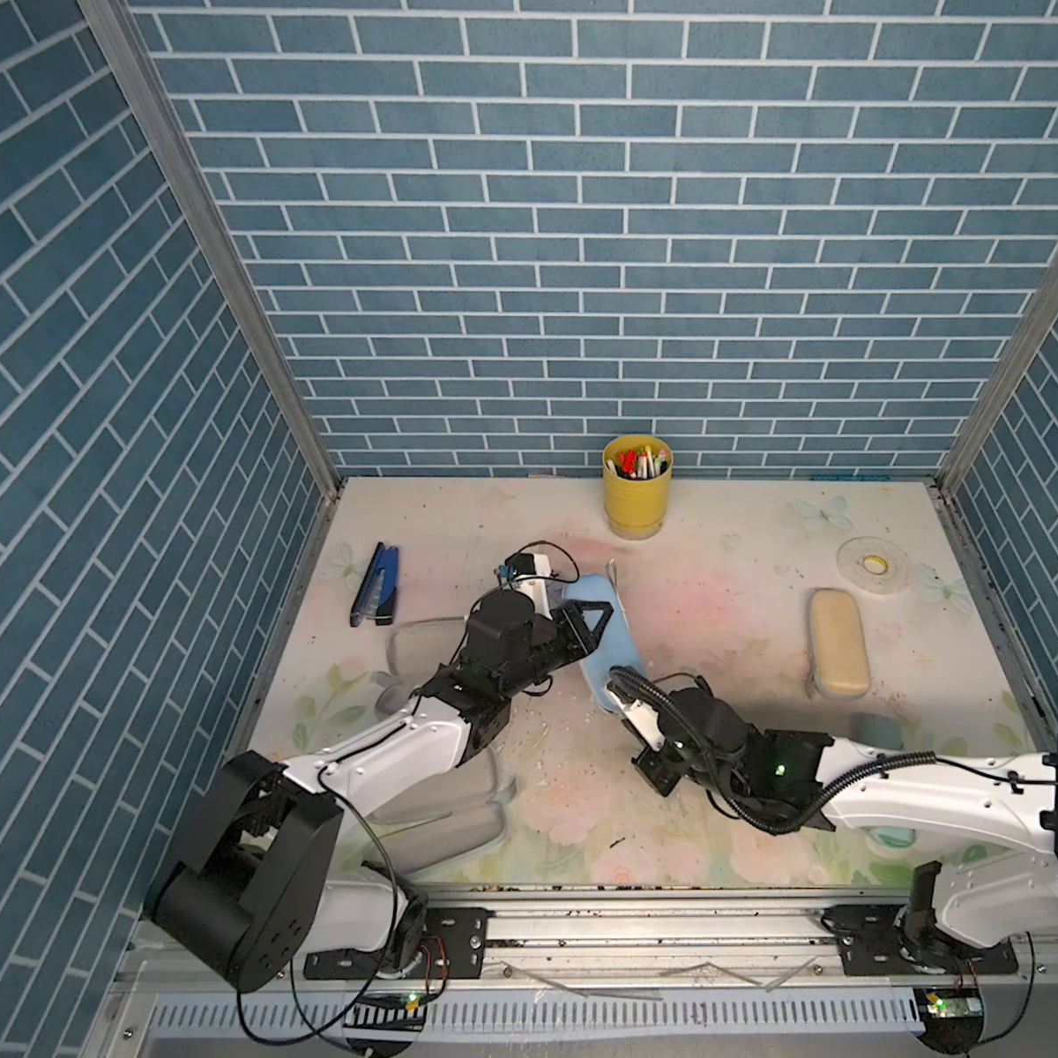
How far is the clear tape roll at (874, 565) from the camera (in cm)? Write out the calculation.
Physical size ≈ 12.3 cm
Endpoints: (837, 565), (910, 565)
Apparent size = 910 − 837 = 73 px
Focal length ≈ 650 px
Depth = focal length × physical size / apparent size = 650 × 12.3 / 73 = 109.5 cm
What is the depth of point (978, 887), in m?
0.591
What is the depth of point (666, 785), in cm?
72.1
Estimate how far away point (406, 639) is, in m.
0.979
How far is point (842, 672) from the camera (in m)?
0.944
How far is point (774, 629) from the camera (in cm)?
102.6
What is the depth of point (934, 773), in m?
0.512
